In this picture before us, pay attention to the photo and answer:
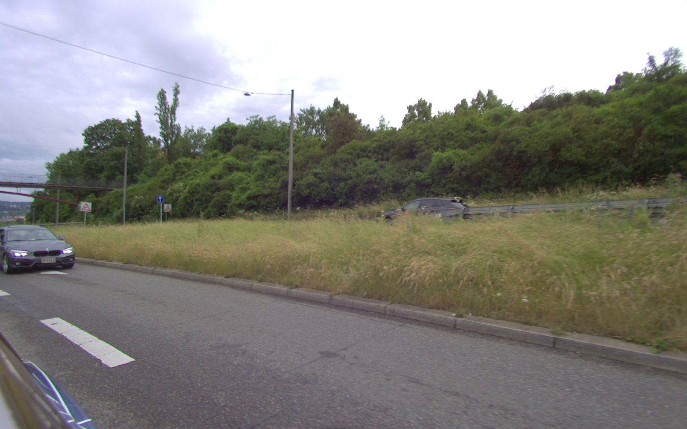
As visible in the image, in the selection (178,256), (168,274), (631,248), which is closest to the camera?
(631,248)

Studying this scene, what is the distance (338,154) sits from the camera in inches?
1288

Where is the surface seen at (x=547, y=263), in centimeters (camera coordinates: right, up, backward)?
(300, -70, -513)

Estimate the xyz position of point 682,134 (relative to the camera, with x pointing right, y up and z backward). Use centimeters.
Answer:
(1691, 374, -1753)

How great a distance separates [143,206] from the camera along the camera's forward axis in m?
47.4

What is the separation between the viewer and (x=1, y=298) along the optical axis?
744 cm

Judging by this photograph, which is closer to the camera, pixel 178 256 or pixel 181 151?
pixel 178 256

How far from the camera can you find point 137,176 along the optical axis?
226 ft

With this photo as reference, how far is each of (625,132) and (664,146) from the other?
166 centimetres

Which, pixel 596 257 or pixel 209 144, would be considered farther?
pixel 209 144

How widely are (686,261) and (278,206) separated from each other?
31.4 m

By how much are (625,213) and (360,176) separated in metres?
23.0

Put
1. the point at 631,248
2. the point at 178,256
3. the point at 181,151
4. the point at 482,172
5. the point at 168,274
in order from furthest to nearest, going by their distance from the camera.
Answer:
the point at 181,151, the point at 482,172, the point at 178,256, the point at 168,274, the point at 631,248

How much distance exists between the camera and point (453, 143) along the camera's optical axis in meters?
27.3

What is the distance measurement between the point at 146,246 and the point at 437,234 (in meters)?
9.65

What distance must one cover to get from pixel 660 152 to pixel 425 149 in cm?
1393

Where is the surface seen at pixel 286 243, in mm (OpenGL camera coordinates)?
(-1183, -676, -8115)

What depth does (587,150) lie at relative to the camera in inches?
757

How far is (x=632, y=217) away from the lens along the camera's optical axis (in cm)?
654

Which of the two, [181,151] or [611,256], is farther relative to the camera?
[181,151]

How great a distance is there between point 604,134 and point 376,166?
48.6ft

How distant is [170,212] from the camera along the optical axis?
42829 mm

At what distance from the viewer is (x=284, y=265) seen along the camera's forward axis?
8.21 metres
